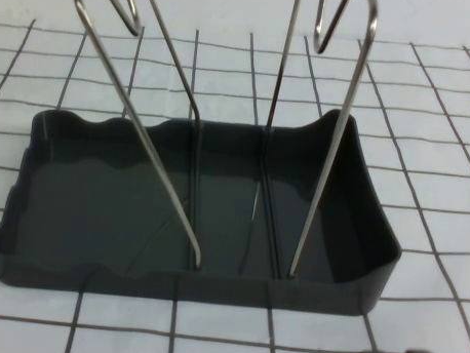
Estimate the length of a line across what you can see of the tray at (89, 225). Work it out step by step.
Physical span ≈ 20.7 cm
Edges: (15, 184), (384, 216)
Apparent span = √((384 - 15)² + (216 - 184)²) = 370 px
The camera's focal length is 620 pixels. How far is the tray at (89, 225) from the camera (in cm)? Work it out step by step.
Distance from the camera = focal length · physical span / apparent span = 620 · 20.7 / 370 = 34.7 cm
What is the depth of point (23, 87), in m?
0.47
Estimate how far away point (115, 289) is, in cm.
30.7
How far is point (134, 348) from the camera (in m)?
0.29
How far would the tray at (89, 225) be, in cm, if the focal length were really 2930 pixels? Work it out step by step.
Distance from the camera = focal length · physical span / apparent span = 2930 · 20.7 / 370 = 163.9 cm
